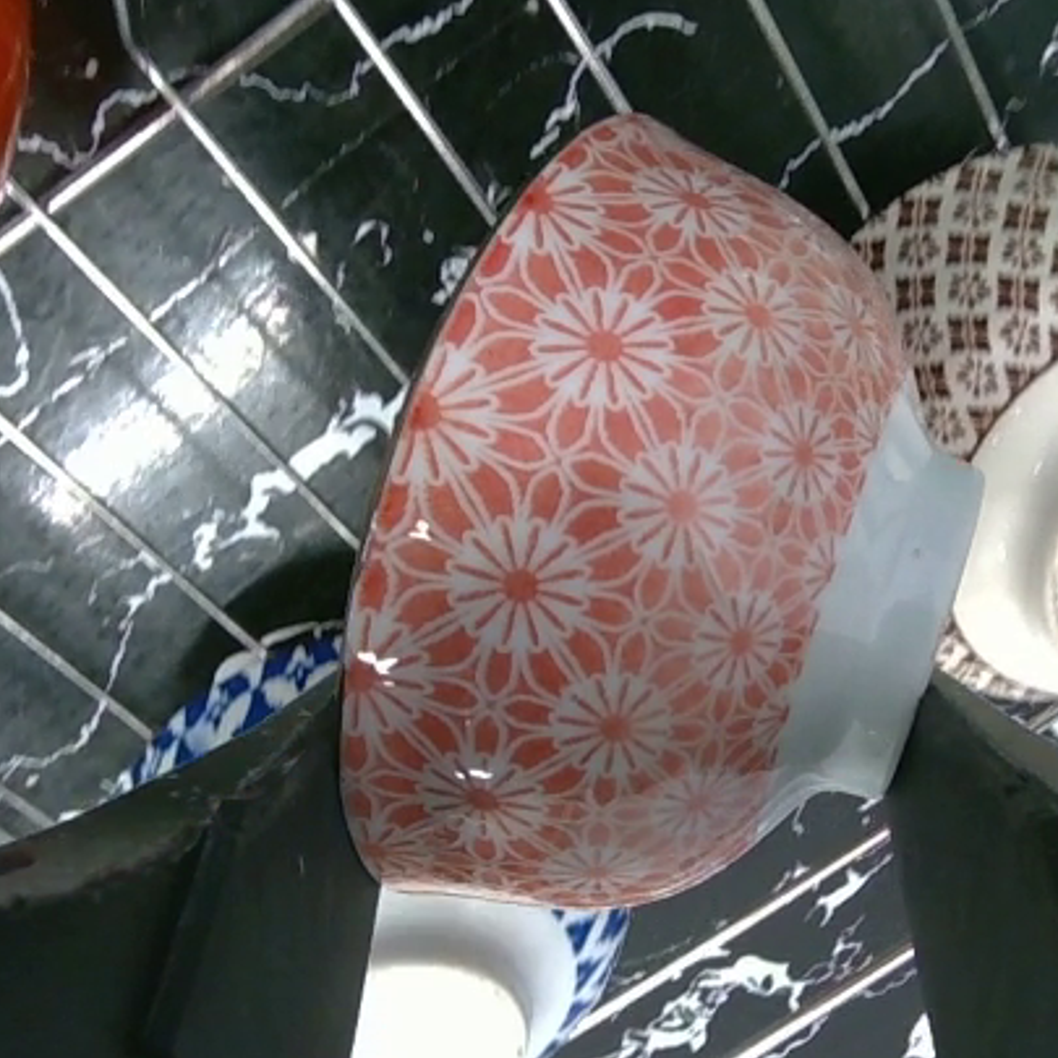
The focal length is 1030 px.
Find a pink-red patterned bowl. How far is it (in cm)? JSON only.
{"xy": [675, 526], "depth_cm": 10.2}
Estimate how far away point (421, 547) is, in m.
0.10
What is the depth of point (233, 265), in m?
0.20
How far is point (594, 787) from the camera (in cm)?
10.9
